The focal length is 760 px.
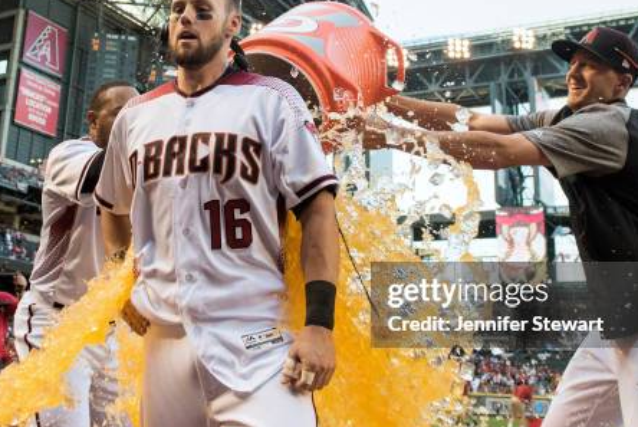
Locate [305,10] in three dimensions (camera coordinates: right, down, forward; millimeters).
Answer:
(-58, -852, 3176)

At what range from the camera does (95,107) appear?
355 centimetres

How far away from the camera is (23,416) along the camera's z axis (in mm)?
2851

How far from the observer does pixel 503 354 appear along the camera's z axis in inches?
1206

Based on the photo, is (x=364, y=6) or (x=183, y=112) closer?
(x=183, y=112)

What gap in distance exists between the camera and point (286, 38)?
291cm

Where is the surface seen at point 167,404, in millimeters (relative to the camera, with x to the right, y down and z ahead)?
(-403, 508, 2005)

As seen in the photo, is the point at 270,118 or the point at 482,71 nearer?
the point at 270,118

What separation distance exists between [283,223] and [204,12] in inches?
26.1

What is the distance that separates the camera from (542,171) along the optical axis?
110 feet

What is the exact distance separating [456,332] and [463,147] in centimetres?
141

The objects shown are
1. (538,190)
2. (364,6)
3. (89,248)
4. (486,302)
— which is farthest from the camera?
(364,6)

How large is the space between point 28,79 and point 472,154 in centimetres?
3683

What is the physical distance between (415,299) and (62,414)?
1688mm

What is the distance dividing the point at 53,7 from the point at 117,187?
127 feet

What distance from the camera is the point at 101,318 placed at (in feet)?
8.62

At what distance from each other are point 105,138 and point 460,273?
188 centimetres

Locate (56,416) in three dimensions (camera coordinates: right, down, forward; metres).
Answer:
(-1.11, 0.86, 3.18)

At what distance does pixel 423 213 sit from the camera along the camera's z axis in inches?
116

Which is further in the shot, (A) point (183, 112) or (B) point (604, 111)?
(B) point (604, 111)

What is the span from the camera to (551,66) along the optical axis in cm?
3595

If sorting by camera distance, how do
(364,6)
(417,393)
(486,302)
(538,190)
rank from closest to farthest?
(417,393)
(486,302)
(538,190)
(364,6)

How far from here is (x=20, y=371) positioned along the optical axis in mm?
2927
